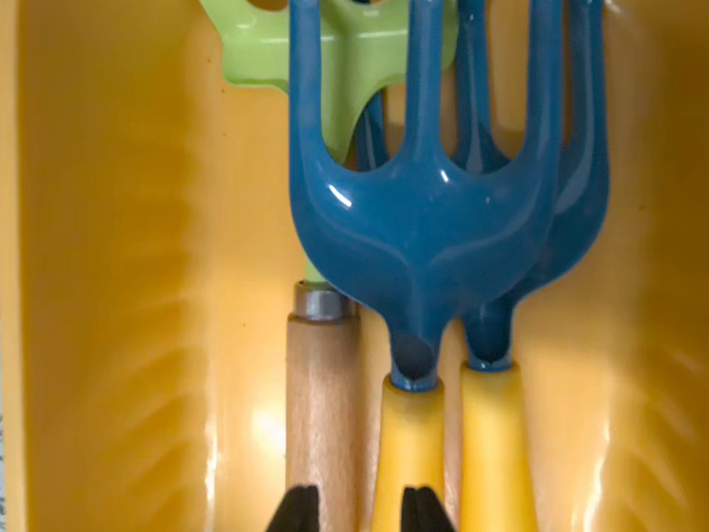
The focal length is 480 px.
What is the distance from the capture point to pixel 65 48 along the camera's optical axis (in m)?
0.115

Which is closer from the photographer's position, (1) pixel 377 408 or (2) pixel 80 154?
(2) pixel 80 154

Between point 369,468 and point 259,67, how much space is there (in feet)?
0.410

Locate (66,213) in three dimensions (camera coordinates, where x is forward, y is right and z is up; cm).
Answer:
(11.9, -7.0, 1.2)

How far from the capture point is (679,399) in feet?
0.405

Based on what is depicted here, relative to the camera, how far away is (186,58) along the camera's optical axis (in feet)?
0.498

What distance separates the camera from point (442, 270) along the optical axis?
127 mm

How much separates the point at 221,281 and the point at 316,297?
0.147 ft

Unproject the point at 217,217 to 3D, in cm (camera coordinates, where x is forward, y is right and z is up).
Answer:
(16.6, -4.7, 1.6)

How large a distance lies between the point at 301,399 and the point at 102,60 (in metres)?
0.102

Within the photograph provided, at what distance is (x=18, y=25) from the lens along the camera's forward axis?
0.345ft

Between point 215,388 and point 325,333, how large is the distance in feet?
0.187

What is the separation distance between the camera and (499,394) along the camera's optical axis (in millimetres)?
136

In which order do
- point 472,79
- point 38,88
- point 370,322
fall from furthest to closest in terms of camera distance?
point 370,322 → point 472,79 → point 38,88

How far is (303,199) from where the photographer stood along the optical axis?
5.06 inches

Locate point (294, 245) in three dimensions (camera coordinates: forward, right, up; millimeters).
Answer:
(163, -20, 7)

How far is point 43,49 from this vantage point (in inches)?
4.36

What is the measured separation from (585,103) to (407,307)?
0.073 m

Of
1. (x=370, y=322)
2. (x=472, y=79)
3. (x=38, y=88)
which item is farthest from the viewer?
(x=370, y=322)

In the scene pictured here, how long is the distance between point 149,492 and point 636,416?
15.0 cm

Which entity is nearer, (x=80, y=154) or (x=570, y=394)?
(x=80, y=154)

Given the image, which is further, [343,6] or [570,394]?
[570,394]

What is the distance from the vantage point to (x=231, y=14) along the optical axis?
0.140 m
